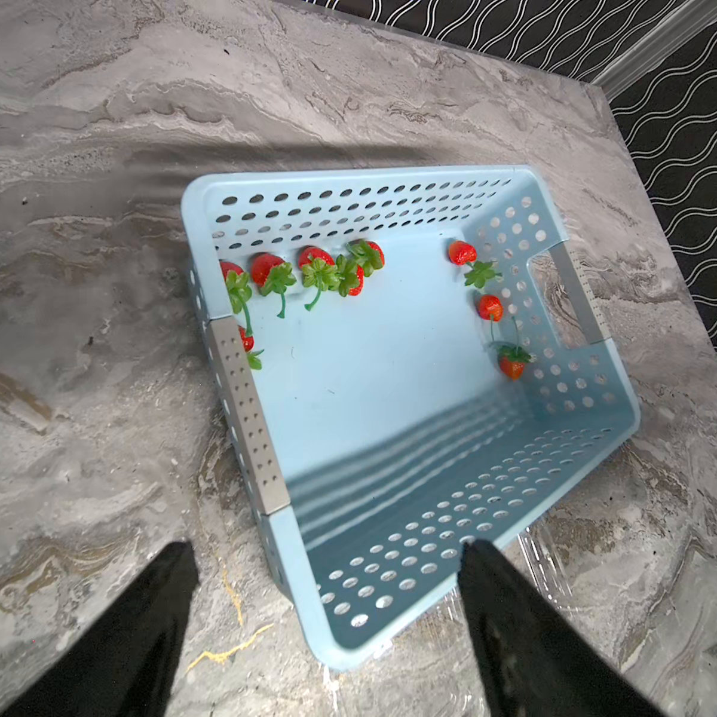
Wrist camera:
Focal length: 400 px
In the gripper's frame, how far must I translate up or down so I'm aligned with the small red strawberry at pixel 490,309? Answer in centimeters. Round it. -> The gripper should go 5 cm down.
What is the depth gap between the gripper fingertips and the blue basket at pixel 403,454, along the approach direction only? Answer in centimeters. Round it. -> Still 17 cm.
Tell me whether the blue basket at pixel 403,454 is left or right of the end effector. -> I'm going with right.
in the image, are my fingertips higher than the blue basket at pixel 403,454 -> No.
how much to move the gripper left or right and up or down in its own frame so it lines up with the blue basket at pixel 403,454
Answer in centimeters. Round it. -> You'd move 5 cm right and 12 cm down.
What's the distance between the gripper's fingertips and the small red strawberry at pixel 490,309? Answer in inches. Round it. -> 13 in, roughly.
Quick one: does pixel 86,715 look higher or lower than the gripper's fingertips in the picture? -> In the picture, pixel 86,715 appears lower than the gripper's fingertips.
